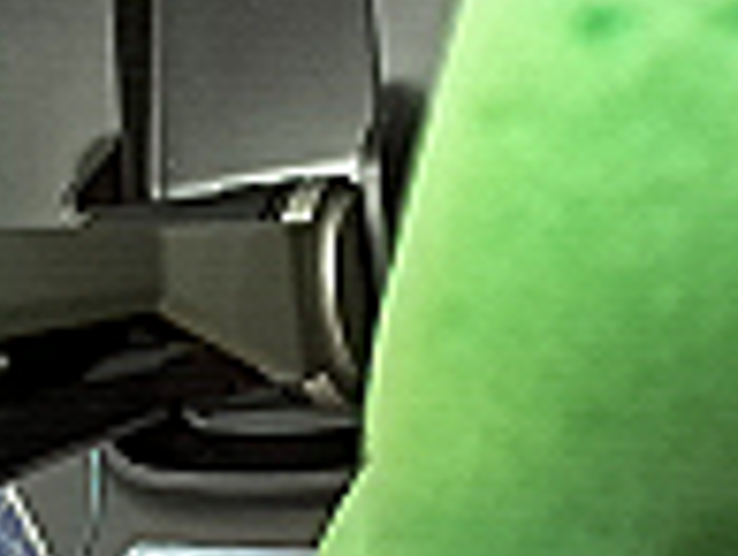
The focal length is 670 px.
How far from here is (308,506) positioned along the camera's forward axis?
41.7 cm

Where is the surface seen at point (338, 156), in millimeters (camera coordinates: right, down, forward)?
(-19, -80, 436)

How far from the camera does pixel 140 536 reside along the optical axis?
1.507 ft

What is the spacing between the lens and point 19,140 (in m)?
0.50

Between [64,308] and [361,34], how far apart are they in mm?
311

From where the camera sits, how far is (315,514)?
16.34 inches

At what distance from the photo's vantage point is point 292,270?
0.983 ft

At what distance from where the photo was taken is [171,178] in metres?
0.48

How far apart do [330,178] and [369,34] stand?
0.445ft

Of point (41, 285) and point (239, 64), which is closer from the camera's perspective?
point (41, 285)

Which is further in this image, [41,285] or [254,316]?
[254,316]

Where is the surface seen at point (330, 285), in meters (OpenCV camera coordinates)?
(-0.017, 0.004, 0.315)

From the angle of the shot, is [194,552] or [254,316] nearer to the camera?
[254,316]

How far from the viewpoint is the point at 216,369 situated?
258mm

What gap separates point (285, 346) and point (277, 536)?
0.621ft

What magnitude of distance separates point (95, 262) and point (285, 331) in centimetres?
10.7

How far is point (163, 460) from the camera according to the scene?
43.2 centimetres
